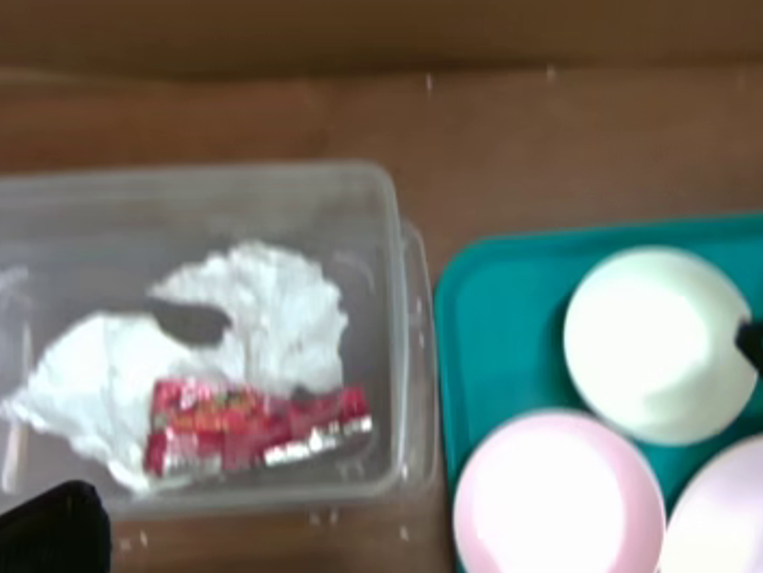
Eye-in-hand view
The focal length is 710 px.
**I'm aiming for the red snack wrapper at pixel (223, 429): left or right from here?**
I'd say left.

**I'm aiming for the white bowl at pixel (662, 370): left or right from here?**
I'd say right.

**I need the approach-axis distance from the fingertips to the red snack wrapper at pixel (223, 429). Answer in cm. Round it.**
Close to 27cm.

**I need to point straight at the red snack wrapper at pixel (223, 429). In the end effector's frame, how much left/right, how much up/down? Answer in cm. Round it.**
Go 14cm left and 20cm down.

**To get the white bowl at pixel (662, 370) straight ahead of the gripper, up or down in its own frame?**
Go down.

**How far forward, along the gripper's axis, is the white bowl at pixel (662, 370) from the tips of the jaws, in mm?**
Close to 320mm.

